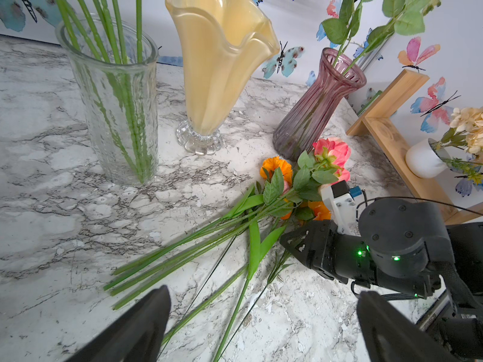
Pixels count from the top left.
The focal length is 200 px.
**Would moving the gripper 65 centimetres in its pointing direction leave it still before the orange marigold @ (267, 165)? Write 1 for yes and 0 for no.**
0

**how far is the orange marigold @ (267, 165) off the gripper centerline, left or right? Give it in cm. A rough figure will do.**
right: 1 centimetre

